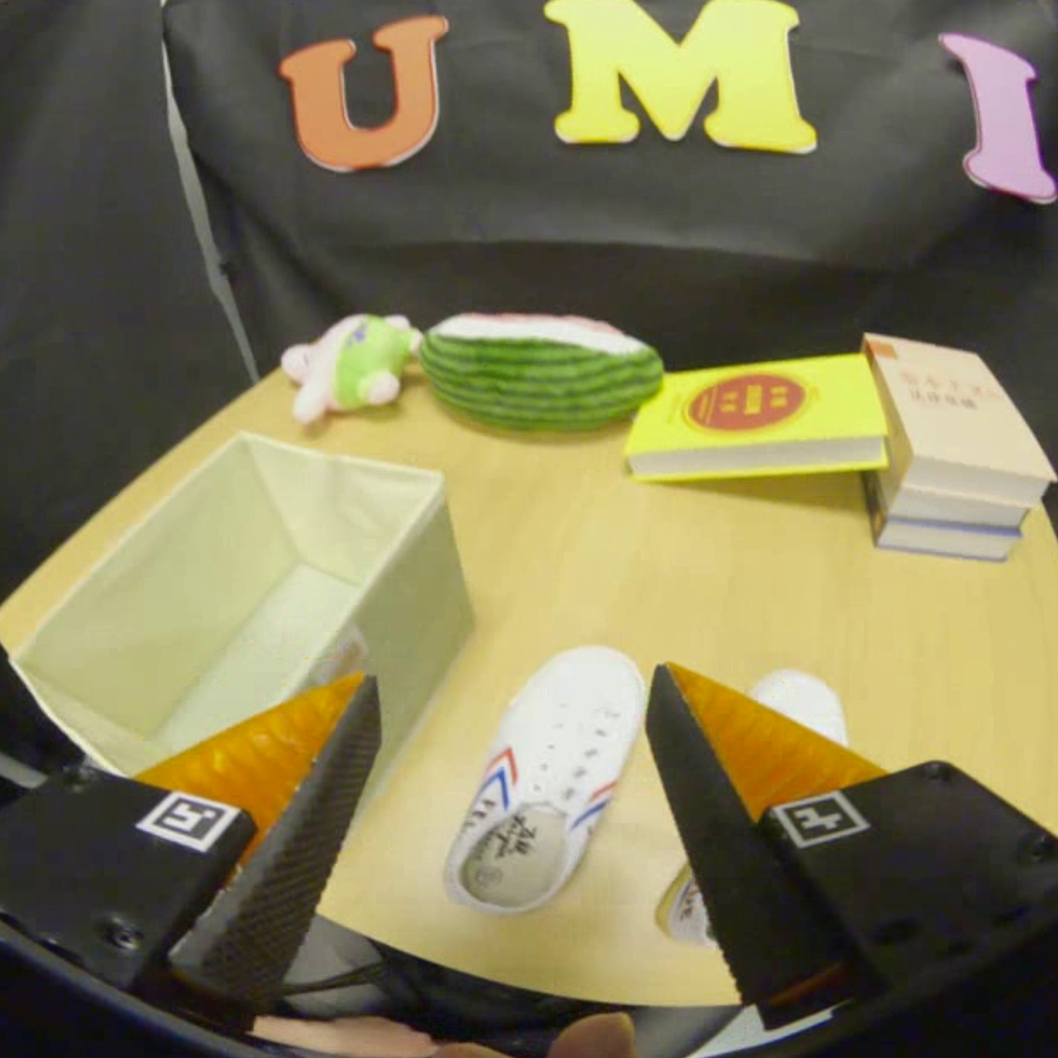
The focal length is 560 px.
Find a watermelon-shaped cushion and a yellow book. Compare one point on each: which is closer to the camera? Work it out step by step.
Watermelon-shaped cushion: at (539, 370), depth ≈ 58.5 cm
Yellow book: at (760, 419), depth ≈ 52.1 cm
Comparison: 52.1 < 58.5
Closer: yellow book
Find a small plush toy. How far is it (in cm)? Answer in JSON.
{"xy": [348, 362], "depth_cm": 68.4}
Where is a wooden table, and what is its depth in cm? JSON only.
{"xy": [704, 592], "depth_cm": 45.0}
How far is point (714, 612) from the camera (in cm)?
43.0
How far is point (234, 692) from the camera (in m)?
0.393
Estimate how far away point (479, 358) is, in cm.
60.5
